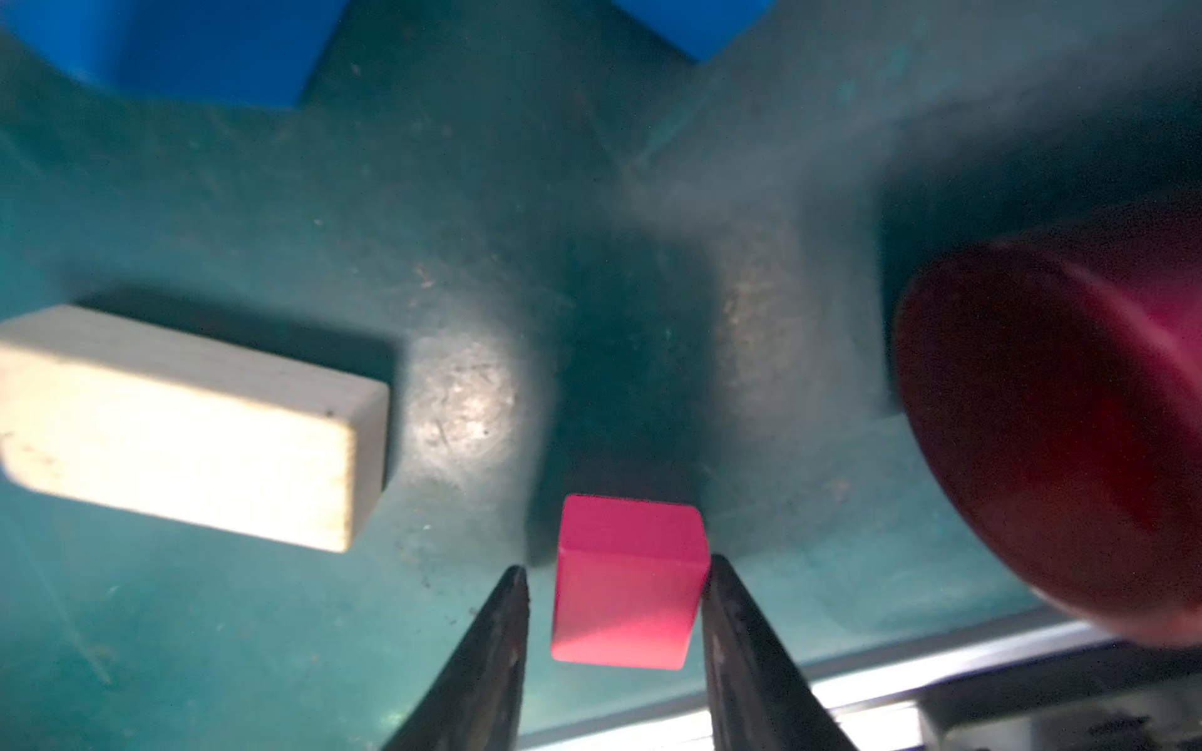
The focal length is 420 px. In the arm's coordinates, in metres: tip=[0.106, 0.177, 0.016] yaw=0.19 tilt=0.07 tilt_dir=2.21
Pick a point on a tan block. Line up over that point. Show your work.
Tan block: pixel (188, 429)
Spot straight below the gripper: (599, 585)
Error right in the image ≈ -0.068 m
Error up in the image ≈ 0.044 m
Image right, in the arm's axes = (cos(yaw), sin(yaw)) = (cos(0.19), sin(0.19)) = (0.982, 0.189)
Image up, in the arm's axes = (-sin(yaw), cos(yaw)) = (-0.189, 0.982)
Move = error right · image right + error up · image up = -0.068 · (0.982, 0.189) + 0.044 · (-0.189, 0.982) = (-0.075, 0.030) m
New position = tip + move = (0.106, 0.177) + (-0.075, 0.030) = (0.031, 0.207) m
Distance to move = √((-0.075)² + 0.030²) = 0.081 m
Lined up before moving (within 0.02 m)? 0.081 ≥ 0.02, so no
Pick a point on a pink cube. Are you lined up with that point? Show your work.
Pink cube: pixel (628, 579)
Spot straight below the gripper: (599, 585)
Error right in the image ≈ 0.006 m
Error up in the image ≈ 0.009 m
Image right, in the arm's axes = (cos(yaw), sin(yaw)) = (cos(0.19), sin(0.19)) = (0.982, 0.189)
Image up, in the arm's axes = (-sin(yaw), cos(yaw)) = (-0.189, 0.982)
Move = error right · image right + error up · image up = 0.006 · (0.982, 0.189) + 0.009 · (-0.189, 0.982) = (0.004, 0.010) m
New position = tip + move = (0.106, 0.177) + (0.004, 0.010) = (0.110, 0.187) m
Distance to move = √(0.004² + 0.010²) = 0.011 m
Lined up (within 0.02 m)? 0.011 < 0.02, so yes
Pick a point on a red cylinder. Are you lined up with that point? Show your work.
Red cylinder: pixel (1066, 423)
Spot straight below the gripper: (599, 585)
Error right in the image ≈ 0.053 m
Error up in the image ≈ 0.058 m
Image right, in the arm's axes = (cos(yaw), sin(yaw)) = (cos(0.19), sin(0.19)) = (0.982, 0.189)
Image up, in the arm's axes = (-sin(yaw), cos(yaw)) = (-0.189, 0.982)
Move = error right · image right + error up · image up = 0.053 · (0.982, 0.189) + 0.058 · (-0.189, 0.982) = (0.041, 0.067) m
New position = tip + move = (0.106, 0.177) + (0.041, 0.067) = (0.147, 0.244) m
Distance to move = √(0.041² + 0.067²) = 0.079 m
Lined up (within 0.02 m)? 0.079 ≥ 0.02, so no
